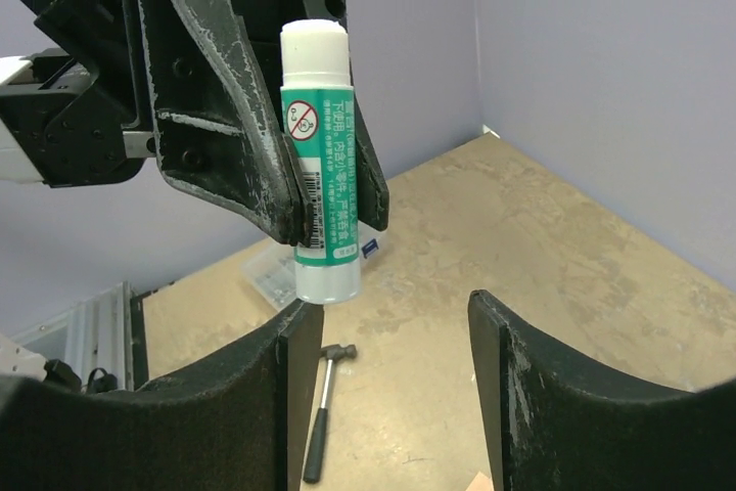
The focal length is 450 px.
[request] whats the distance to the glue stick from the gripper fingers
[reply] That's about 8.7 cm.
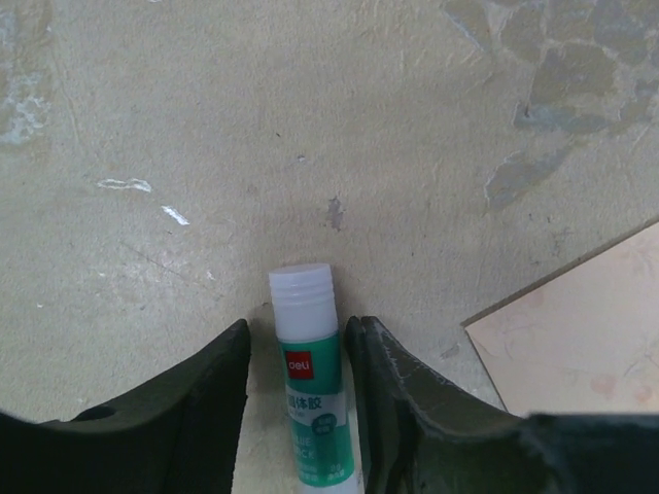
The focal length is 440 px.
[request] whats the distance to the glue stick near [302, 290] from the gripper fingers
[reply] That's about 1.7 cm.
